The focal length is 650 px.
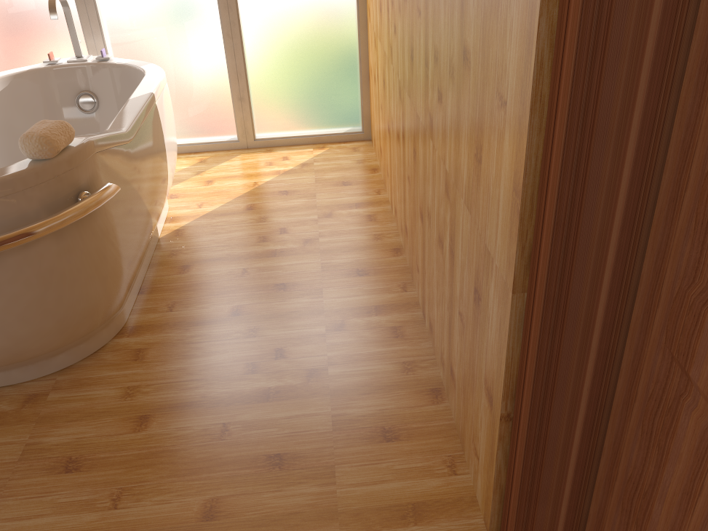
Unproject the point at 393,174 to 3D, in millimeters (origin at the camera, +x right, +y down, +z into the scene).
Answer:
(166, -385, 2722)

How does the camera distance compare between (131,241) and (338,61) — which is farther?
(338,61)

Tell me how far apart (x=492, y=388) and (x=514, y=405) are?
63mm

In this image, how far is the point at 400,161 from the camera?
2450 mm

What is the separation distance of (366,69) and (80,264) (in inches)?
82.9

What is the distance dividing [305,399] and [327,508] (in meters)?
0.39

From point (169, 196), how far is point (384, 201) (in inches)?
40.8

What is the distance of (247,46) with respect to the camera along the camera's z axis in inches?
133

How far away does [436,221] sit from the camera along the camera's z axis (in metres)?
1.79

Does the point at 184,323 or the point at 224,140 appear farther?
the point at 224,140

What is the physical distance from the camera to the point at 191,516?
5.03ft

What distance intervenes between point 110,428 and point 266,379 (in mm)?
453

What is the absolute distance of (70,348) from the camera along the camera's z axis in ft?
6.60

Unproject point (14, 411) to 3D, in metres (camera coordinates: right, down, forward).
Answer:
(-0.98, 0.42, 1.88)

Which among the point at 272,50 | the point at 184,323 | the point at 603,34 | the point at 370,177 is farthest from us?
the point at 272,50

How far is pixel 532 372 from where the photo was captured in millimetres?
1111

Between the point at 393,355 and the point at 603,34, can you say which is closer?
the point at 603,34

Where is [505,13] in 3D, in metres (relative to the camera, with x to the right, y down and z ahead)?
(0.24, -0.40, 1.02)

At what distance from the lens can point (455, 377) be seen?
5.52 feet

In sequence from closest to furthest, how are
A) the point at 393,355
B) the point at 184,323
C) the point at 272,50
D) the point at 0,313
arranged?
the point at 0,313 < the point at 393,355 < the point at 184,323 < the point at 272,50

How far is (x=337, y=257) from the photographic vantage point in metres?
2.55

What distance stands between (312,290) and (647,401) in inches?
59.2

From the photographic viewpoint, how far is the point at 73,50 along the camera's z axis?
3.33 m
